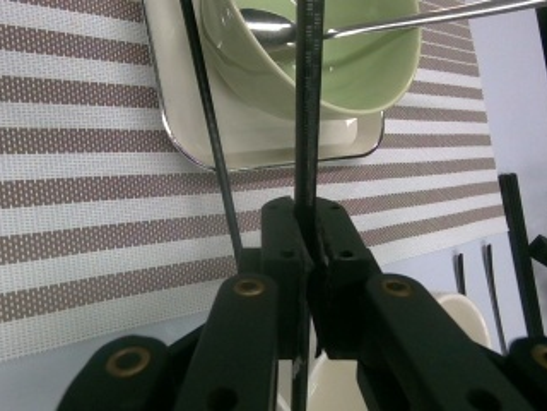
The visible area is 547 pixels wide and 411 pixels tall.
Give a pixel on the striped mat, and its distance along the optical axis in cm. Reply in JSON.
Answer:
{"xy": [29, 172], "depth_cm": 15.4}

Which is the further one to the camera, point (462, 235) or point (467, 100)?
point (467, 100)

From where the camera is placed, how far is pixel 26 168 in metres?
0.154

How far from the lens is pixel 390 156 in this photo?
280mm

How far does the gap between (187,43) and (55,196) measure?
103 millimetres

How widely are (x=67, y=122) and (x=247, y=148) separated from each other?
0.091 m

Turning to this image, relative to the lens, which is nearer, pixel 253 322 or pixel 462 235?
pixel 253 322

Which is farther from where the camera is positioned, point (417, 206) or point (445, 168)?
point (445, 168)

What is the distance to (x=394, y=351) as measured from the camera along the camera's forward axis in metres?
0.060

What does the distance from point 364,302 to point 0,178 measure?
0.153 metres

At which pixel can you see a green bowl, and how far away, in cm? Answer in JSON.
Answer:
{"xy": [346, 77], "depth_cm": 22.7}

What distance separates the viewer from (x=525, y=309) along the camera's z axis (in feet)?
1.166

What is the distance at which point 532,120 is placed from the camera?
1.364 feet

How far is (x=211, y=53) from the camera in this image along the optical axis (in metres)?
0.184

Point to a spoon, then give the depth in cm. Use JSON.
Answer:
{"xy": [277, 29], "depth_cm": 19.4}

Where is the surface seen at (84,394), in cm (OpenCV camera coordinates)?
(-2.6, 2.6, 4.9)

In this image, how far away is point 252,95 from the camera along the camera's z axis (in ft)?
0.603

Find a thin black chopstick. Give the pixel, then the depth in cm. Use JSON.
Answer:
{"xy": [308, 129], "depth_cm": 8.9}

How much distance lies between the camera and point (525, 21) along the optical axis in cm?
43.7

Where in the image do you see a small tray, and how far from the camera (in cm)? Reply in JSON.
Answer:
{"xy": [260, 146], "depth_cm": 21.5}

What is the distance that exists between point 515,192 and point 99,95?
0.372 metres

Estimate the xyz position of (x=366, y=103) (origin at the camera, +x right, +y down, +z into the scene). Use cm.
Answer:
(4.7, -5.2, 19.0)
